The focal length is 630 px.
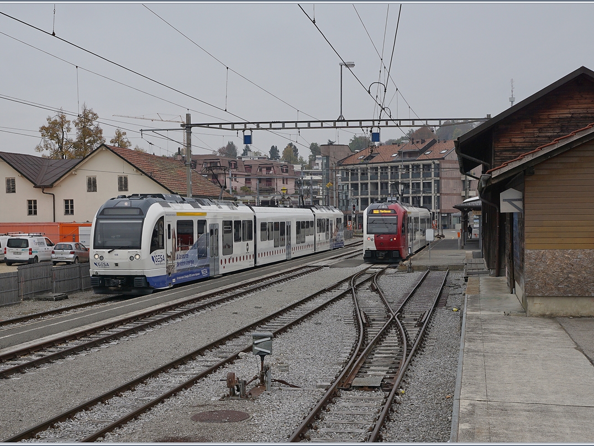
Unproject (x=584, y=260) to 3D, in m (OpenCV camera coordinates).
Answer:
(5.71, 0.74, 12.51)

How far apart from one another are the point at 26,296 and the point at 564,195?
49.1 feet

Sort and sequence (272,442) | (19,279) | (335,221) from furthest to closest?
(335,221) > (19,279) > (272,442)

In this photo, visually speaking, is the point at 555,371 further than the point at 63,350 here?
No

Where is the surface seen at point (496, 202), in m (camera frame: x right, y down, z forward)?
(6.72, -0.70, 21.28)

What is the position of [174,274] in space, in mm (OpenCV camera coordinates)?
(-3845, 1603, 19941)

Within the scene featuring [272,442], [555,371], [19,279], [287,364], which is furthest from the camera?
[19,279]

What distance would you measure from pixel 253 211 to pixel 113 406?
65.2ft

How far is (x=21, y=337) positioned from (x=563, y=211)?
436 inches

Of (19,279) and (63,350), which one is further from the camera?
(19,279)

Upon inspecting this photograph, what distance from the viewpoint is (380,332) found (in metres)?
12.6

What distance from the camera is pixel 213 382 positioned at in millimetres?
9141

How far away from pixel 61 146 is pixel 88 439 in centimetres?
5402

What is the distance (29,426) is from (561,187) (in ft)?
33.9

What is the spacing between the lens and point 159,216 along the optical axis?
734 inches

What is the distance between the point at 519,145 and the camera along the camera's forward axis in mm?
17688

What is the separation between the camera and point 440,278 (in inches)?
984

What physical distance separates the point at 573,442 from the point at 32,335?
10.6m

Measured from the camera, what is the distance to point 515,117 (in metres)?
17.7

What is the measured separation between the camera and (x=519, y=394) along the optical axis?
7.35 metres

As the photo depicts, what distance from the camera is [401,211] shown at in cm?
3203

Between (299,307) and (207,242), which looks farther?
(207,242)

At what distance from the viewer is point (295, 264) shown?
104 ft
